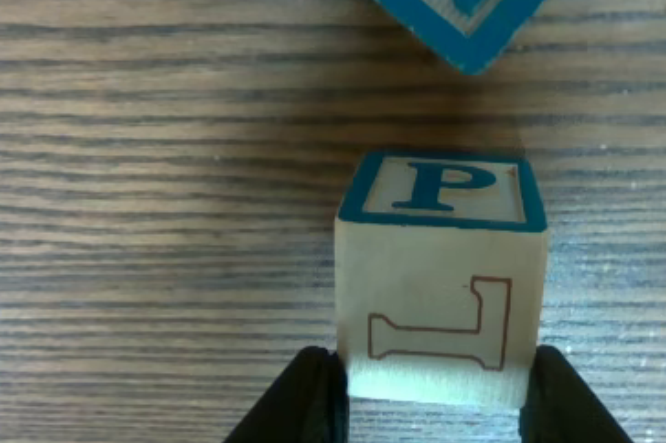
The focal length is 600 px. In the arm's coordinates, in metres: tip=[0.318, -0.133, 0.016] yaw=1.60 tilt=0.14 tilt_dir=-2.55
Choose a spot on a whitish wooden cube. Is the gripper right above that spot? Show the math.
Whitish wooden cube: pixel (441, 235)
Where the gripper would land: (408, 381)
Gap right in the image ~ 0.005 m
Gap up in the image ~ 0.029 m
Image right, in the arm's axes = (cos(yaw), sin(yaw)) = (cos(1.60), sin(1.60)) = (-0.029, 1.000)
Image up, in the arm's axes = (-sin(yaw), cos(yaw)) = (-1.000, -0.029)
Move = gap right * image right + gap up * image up = 0.005 * (-0.029, 1.000) + 0.029 * (-1.000, -0.029) = (-0.029, 0.004) m
New position = tip + move = (0.318, -0.133) + (-0.029, 0.004) = (0.289, -0.129) m
Length of the move = sqrt((-0.029)**2 + 0.004**2) = 0.029 m
Lined up (within 0.02 m)? 0.029 >= 0.02, so no
